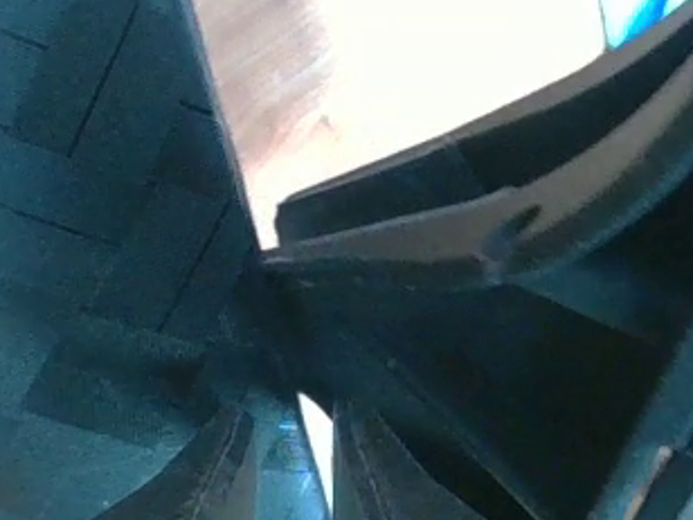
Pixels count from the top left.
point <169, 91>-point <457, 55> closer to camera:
point <169, 91>
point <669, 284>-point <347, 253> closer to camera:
point <669, 284>
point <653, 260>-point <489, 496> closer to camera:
point <653, 260>
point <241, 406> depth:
15.4 cm
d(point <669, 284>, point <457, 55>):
15.0 cm
